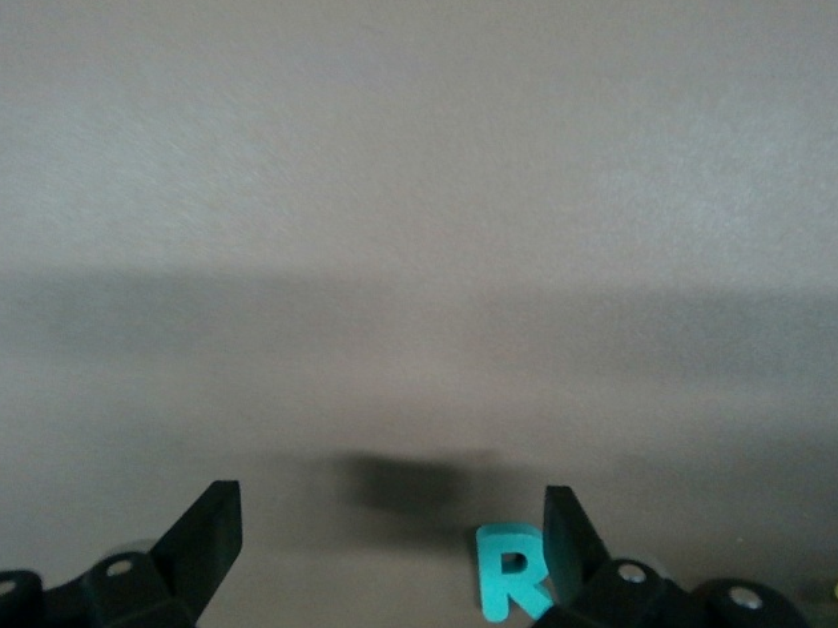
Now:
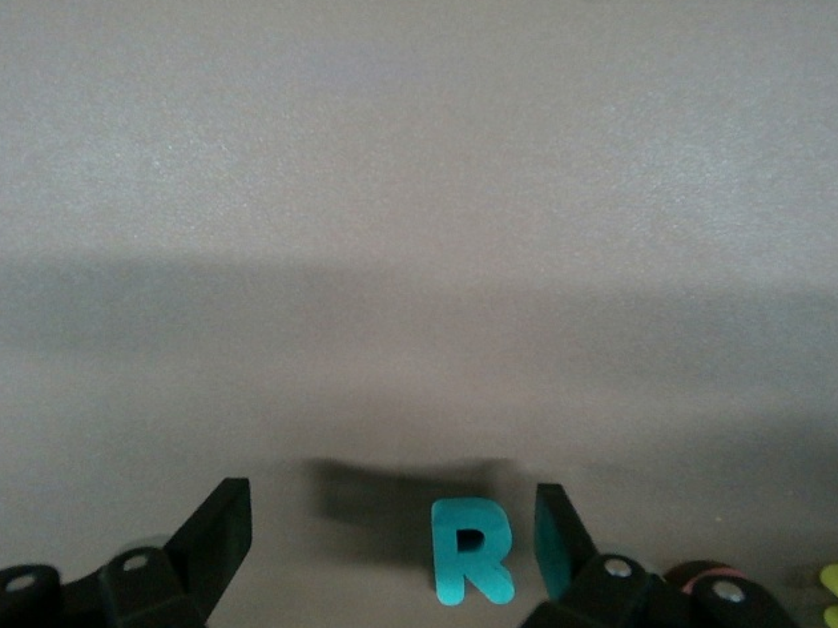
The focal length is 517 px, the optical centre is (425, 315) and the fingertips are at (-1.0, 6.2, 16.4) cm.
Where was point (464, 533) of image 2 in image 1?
[508, 557]
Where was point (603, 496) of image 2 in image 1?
[620, 500]
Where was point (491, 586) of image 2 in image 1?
[532, 604]
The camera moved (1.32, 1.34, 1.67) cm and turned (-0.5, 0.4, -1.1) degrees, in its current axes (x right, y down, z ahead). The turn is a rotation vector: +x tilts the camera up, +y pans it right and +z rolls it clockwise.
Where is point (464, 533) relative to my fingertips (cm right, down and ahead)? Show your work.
Match in image 1: (508, 557)
Lens distortion: small
Corrected for the turn = (508, 557) rotated by (0.5, -0.4, 1.1) degrees = (499, 553)
Shift in x = 499 - 464 = 35 px
Pixels from centre = 499 - 425 = 74 px
Depth = (focal length · move right - pixels from centre · move ahead) / shift = (517 · 1.32 - 74 · 1.67) / 35 = (682.44 - 123.58) / 35 = 558.86 / 35 = 16.0 cm
Right of the camera = (x - centre x) · depth / focal length = (464 - 425) · 16.0 / 517 = 1.2 cm
Down from the camera = (y - centre y) · depth / focal length = (533 - 315) · 16.0 / 517 = 6.7 cm
Offset = (right, down, depth) - fingertips = (1.2, 6.7, 16.0) - (-1.0, 6.2, 16.4) = (2.2, 0.5, -0.4) cm
Between the fingers? maybe
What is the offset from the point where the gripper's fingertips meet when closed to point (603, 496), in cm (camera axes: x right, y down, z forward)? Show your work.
Match in image 1: (620, 500)
Lens distortion: small
Corrected for the turn = (620, 500) rotated by (0.5, -0.4, 1.1) degrees = (612, 498)
Shift in x = 612 - 603 = 9 px, too small to triangulate
Depth by eye ≈ 16.8 cm
Right of the camera = (x - centre x) · depth / focal length = (603 - 425) · 16.8 / 517 = 5.8 cm
Down from the camera = (y - centre y) · depth / focal length = (496 - 315) · 16.8 / 517 = 5.9 cm
Offset = (right, down, depth) - fingertips = (5.8, 5.9, 16.8) - (-1.0, 6.2, 16.4) = (6.8, -0.3, 0.4) cm
Between the fingers? no
